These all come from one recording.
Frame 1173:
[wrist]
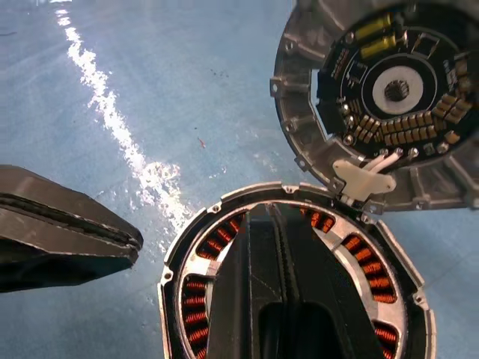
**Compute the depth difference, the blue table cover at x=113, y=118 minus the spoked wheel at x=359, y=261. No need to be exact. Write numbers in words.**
four inches

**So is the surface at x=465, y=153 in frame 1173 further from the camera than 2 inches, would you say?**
yep

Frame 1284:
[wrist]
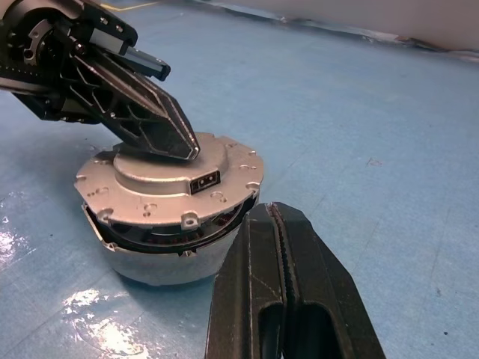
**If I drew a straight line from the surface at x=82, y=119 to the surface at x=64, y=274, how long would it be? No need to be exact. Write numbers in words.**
three inches

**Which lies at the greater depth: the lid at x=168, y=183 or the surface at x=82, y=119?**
the surface at x=82, y=119

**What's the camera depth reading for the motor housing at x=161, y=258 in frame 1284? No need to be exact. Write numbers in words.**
five inches

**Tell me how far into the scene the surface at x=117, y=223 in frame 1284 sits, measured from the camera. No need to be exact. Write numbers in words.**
five inches

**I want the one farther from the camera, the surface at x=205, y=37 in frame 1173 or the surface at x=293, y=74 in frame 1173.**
the surface at x=205, y=37 in frame 1173

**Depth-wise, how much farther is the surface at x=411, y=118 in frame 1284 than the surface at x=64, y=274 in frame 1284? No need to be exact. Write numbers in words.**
five inches

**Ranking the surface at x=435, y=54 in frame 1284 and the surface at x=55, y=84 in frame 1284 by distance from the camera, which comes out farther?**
the surface at x=435, y=54 in frame 1284

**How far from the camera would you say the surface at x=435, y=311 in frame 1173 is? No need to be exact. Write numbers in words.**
five inches

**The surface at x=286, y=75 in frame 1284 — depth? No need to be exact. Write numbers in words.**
fourteen inches

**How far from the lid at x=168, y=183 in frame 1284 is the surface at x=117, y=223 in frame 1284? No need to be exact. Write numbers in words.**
one inch

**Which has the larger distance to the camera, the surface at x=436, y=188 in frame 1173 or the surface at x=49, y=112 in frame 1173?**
the surface at x=49, y=112 in frame 1173

